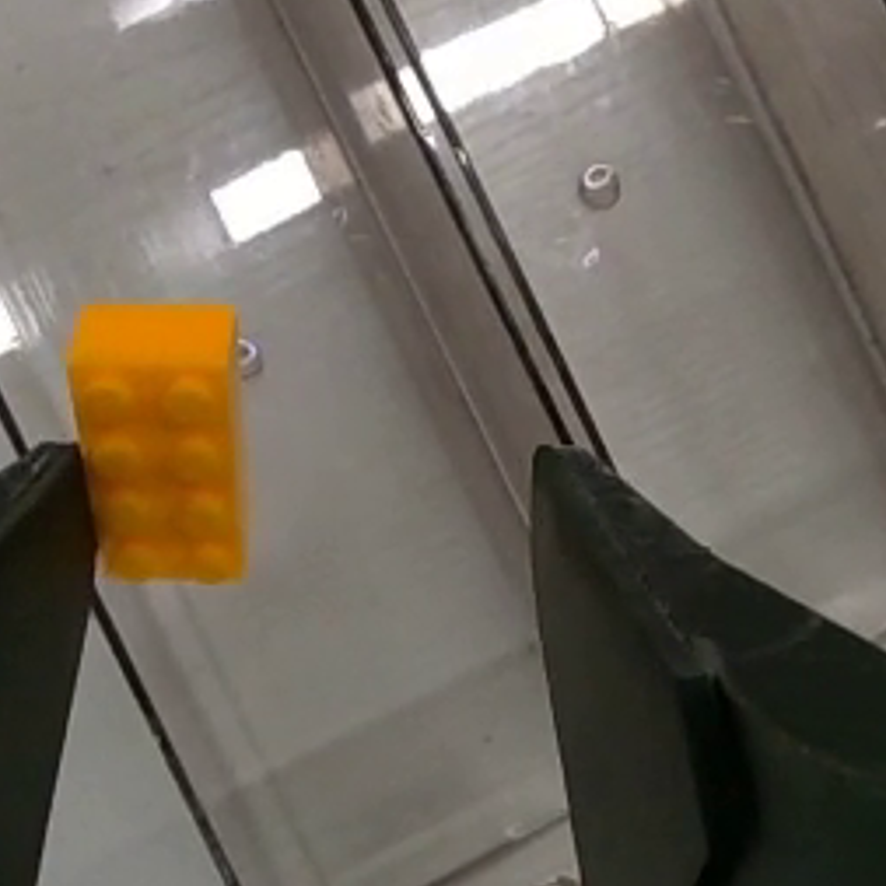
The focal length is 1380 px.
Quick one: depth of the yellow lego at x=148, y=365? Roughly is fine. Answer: 14 cm.
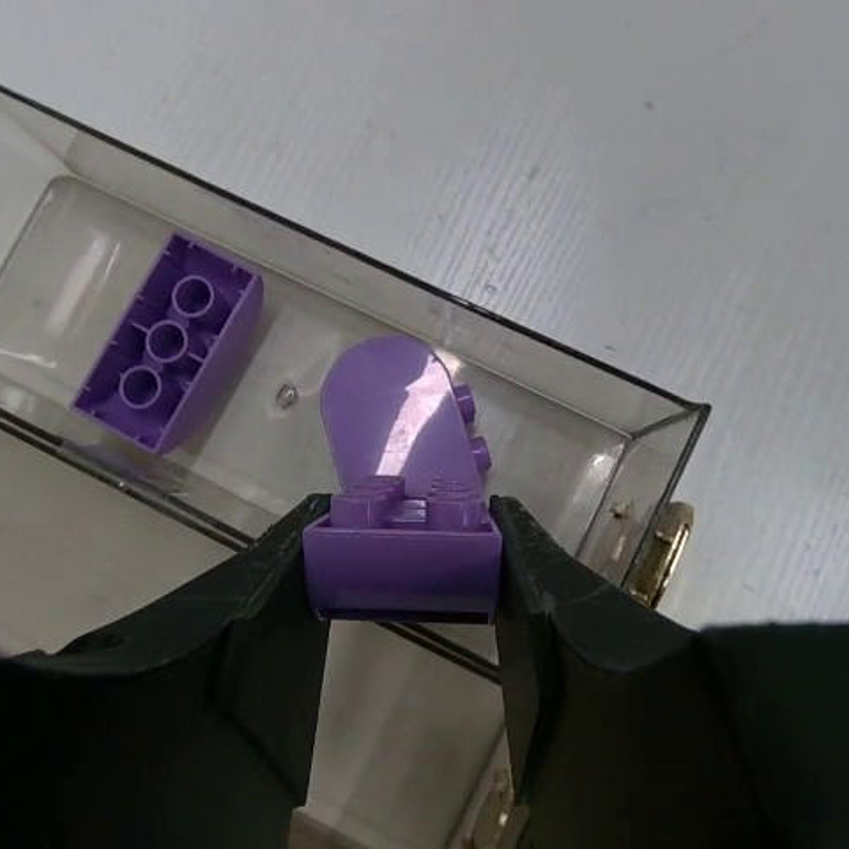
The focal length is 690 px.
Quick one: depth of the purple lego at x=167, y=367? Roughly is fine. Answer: 21 cm.
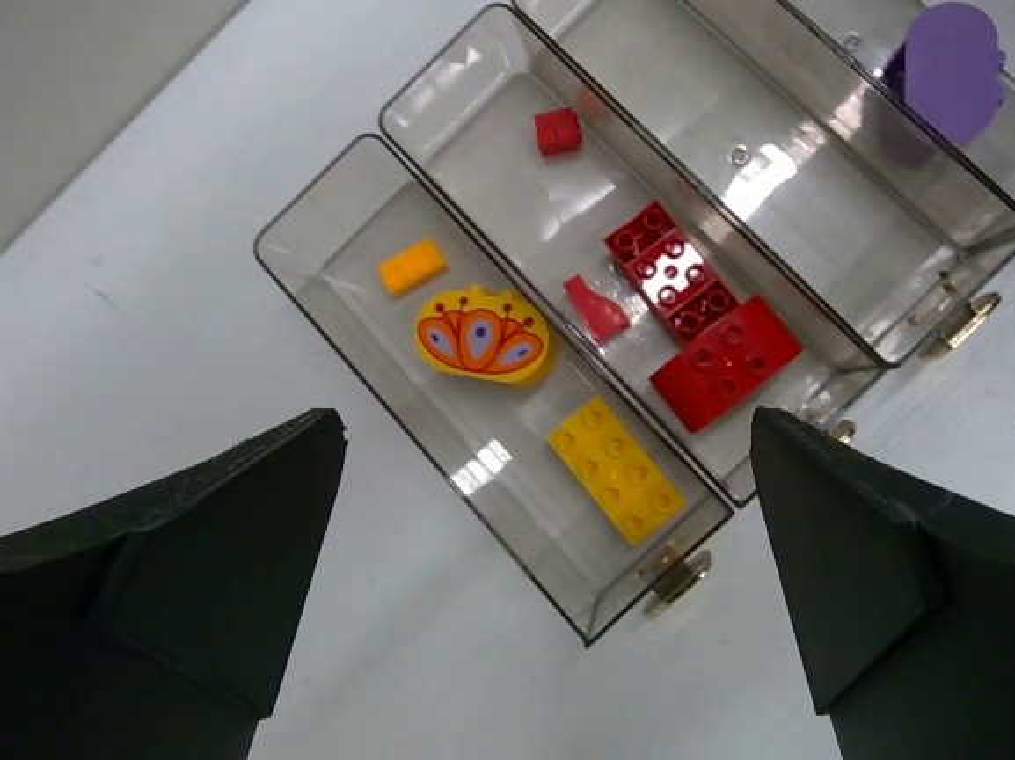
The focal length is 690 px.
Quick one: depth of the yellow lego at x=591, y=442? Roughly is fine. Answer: 32 cm.
